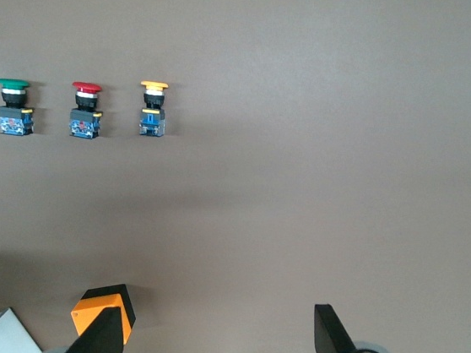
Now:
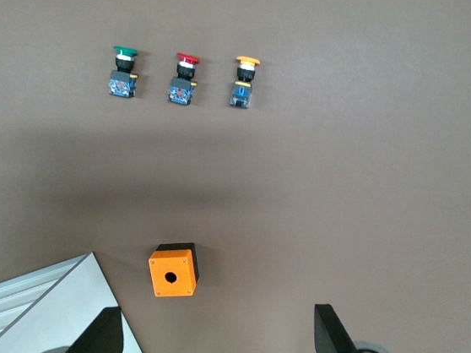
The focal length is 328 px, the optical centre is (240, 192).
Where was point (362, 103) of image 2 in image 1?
[284, 119]
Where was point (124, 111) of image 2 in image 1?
[22, 149]
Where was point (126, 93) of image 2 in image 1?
[20, 131]
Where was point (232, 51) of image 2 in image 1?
[137, 75]
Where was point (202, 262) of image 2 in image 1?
[136, 304]
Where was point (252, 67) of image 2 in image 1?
[160, 92]
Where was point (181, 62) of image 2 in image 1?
[78, 93]
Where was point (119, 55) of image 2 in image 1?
[5, 89]
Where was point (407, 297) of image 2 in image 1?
[355, 312]
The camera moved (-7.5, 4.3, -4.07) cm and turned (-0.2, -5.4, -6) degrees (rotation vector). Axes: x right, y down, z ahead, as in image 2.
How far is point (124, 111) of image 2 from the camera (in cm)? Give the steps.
In image 1: (22, 149)
Lens distortion: small
Without the rotation = (22, 149) rotated by (0.2, 5.4, 6) degrees = (69, 130)
Disparity in x = 69 - 124 = -55 px
Pixels from centre = 69 - 240 = -171 px
Depth = (focal length * move right - pixels from centre * move ahead) / disparity = (328 * (-7.5) - (-171) * (-4.07)) / (-55) = (-2460 - 695.97) / (-55) = -3155.97 / (-55) = 57.4 cm
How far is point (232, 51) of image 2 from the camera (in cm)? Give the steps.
In image 1: (137, 75)
Lens distortion: small
Without the rotation = (137, 75) rotated by (0.2, 5.4, 6) degrees = (182, 68)
Disparity in x = 182 - 232 = -50 px
Pixels from centre = 182 - 240 = -58 px
Depth = (focal length * move right - pixels from centre * move ahead) / disparity = (328 * (-7.5) - (-58) * (-4.07)) / (-50) = (-2460 - 236.06) / (-50) = -2696.06 / (-50) = 53.9 cm
